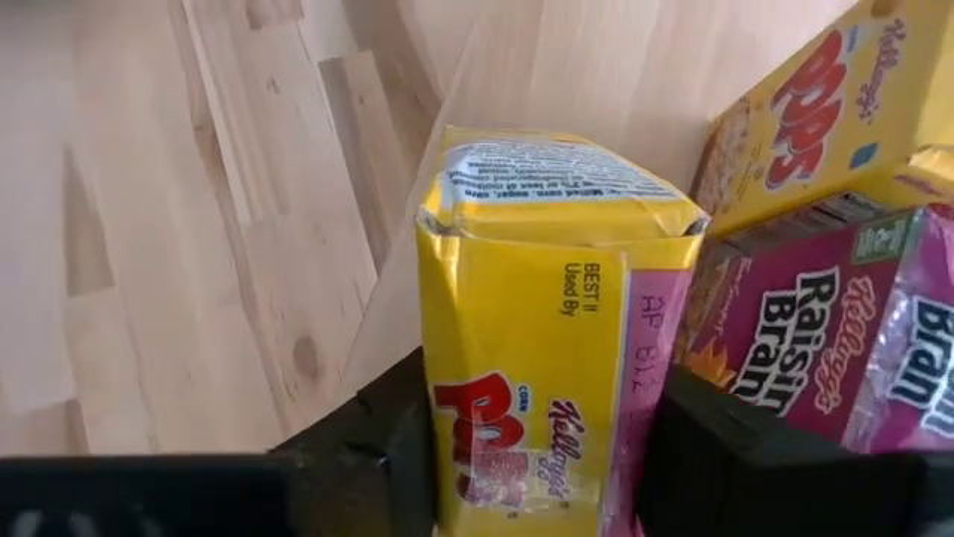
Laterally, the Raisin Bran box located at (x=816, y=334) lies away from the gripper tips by 8 cm to the right.
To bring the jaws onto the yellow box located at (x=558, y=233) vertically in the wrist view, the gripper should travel 4 cm up.
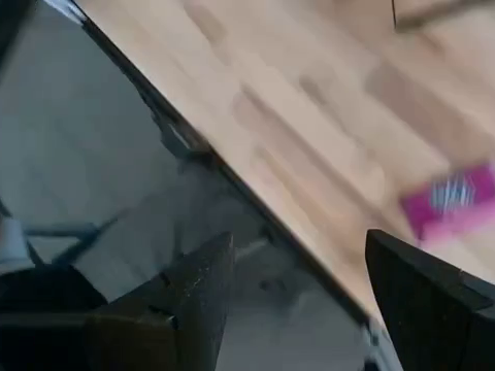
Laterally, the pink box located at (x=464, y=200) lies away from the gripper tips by 13 cm to the right.
